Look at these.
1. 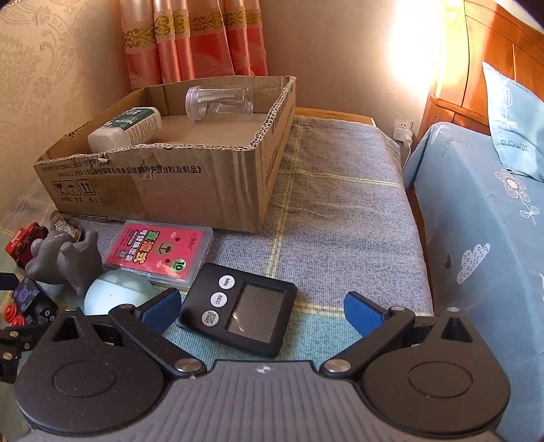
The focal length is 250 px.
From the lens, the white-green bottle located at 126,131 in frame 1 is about 24.3 centimetres away.
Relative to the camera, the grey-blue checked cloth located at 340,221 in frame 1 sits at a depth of 21.4 centimetres.
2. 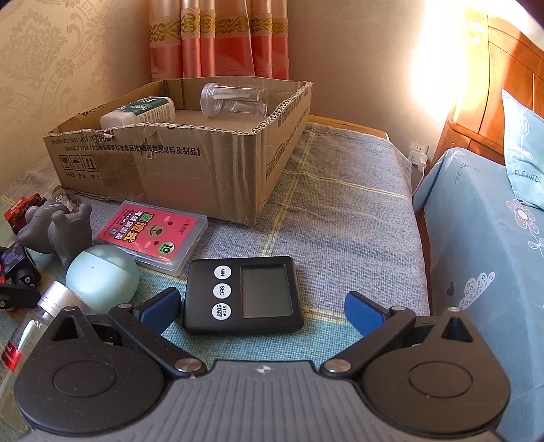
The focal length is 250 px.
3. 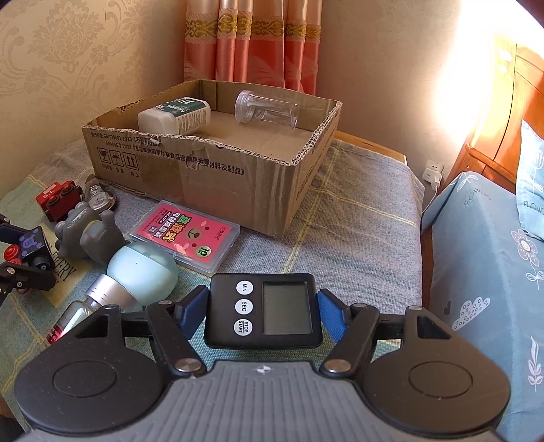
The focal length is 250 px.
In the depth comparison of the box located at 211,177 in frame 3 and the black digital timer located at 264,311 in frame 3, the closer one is the black digital timer.
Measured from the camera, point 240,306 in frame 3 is 13.3 centimetres away.
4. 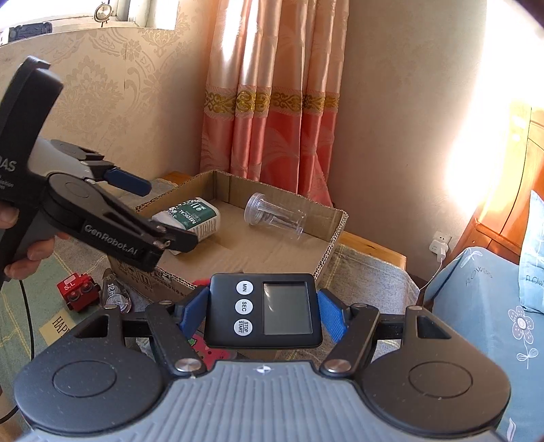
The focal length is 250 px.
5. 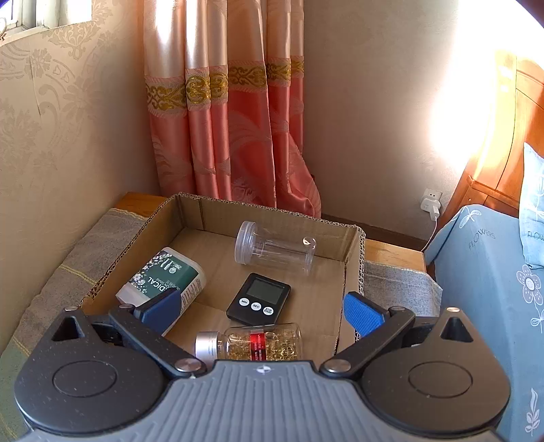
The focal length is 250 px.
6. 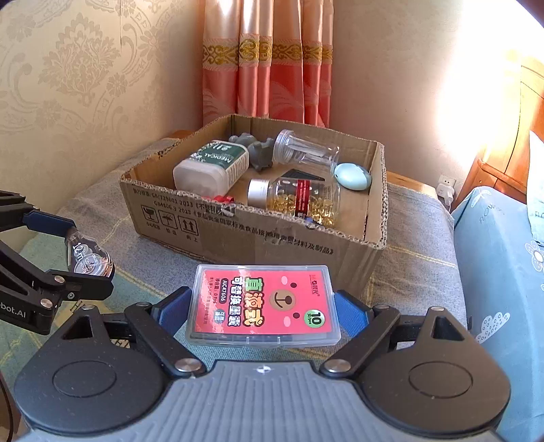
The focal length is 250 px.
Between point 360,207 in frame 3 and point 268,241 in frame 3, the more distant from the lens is point 360,207 in frame 3.
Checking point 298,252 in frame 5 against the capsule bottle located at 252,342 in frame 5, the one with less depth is the capsule bottle located at 252,342 in frame 5.
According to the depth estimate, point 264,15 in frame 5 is 43.5 centimetres from the camera.
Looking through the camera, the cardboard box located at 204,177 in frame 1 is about 16.4 centimetres away.
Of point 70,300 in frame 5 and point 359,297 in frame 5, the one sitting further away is point 70,300 in frame 5.
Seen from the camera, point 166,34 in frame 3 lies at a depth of 43.8 centimetres.
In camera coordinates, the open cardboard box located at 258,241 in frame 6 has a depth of 20.4 centimetres.
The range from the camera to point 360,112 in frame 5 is 81.1 centimetres.
